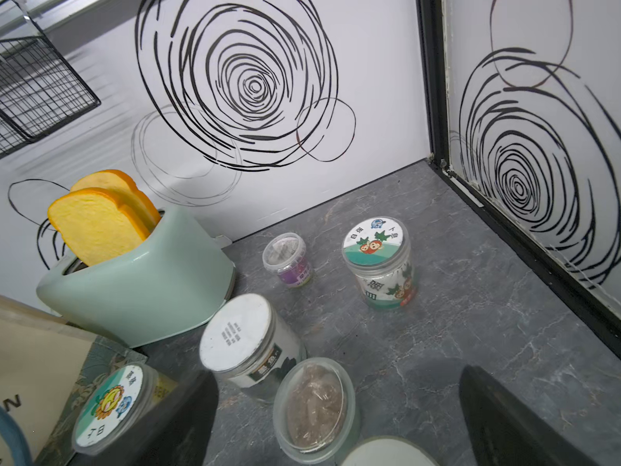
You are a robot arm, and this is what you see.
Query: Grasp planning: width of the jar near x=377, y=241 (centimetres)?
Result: 7.1 cm or so.
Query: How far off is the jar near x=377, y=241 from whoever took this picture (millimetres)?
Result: It's about 315 mm away.
